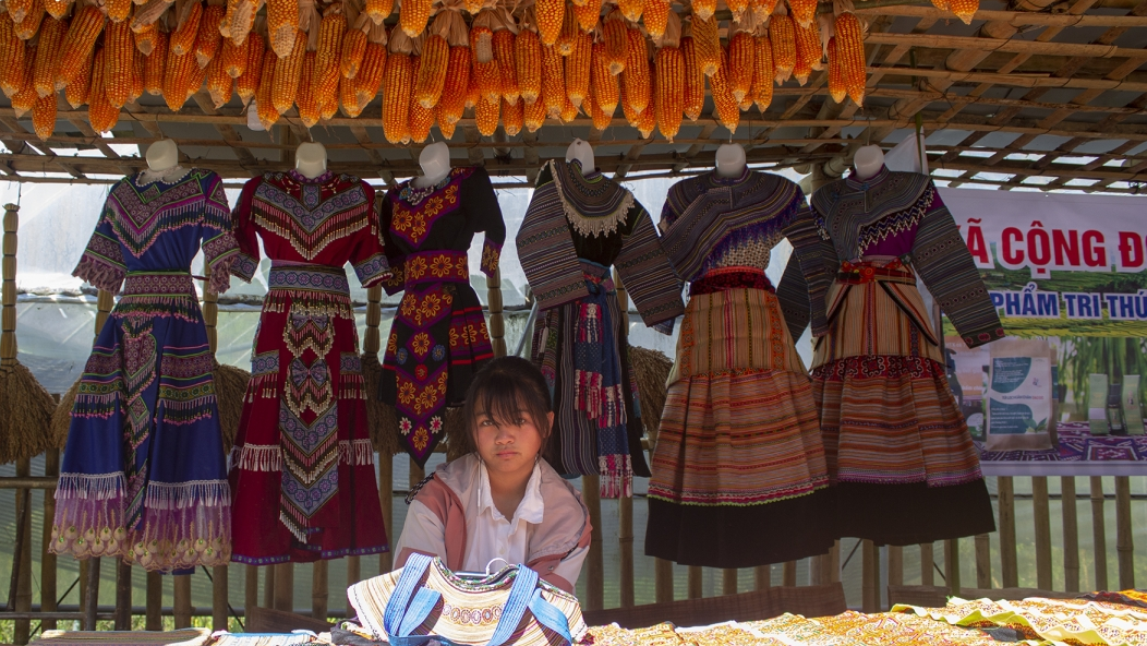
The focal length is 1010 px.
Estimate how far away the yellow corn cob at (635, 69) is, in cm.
294.7
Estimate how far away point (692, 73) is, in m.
3.006
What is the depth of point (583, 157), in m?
4.043
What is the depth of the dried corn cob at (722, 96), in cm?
299.4
